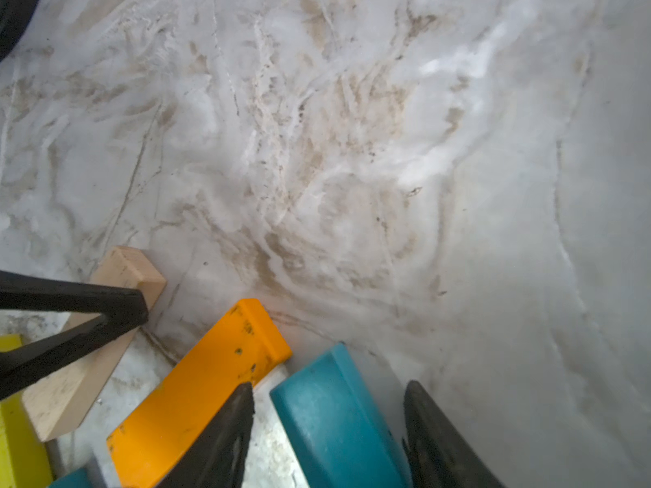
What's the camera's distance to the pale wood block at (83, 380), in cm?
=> Approx. 13.0 centimeters.
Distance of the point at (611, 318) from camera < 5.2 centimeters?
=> No.
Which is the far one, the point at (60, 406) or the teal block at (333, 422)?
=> The point at (60, 406).
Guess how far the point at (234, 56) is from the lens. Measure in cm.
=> Approx. 15.0 centimeters.
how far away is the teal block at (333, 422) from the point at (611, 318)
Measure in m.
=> Approx. 0.092 meters.
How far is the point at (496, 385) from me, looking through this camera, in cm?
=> Approx. 9.0 centimeters.
